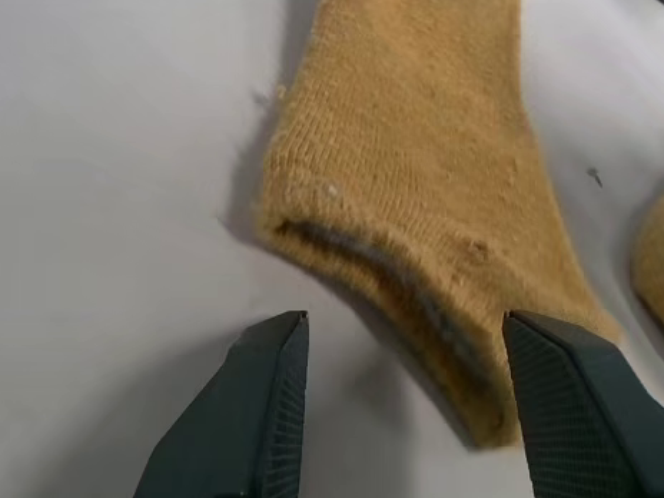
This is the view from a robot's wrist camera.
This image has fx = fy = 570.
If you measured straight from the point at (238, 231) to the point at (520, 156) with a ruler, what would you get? About 9.8 cm, straight-line.
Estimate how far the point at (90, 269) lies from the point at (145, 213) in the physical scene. About 1.5 cm apart.
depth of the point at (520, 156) Approximately 16.9 cm.
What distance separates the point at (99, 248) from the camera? The point at (99, 248) sits about 9.6 cm away.
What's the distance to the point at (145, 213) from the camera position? 10.4 cm or so.
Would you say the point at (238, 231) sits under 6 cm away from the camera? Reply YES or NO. NO
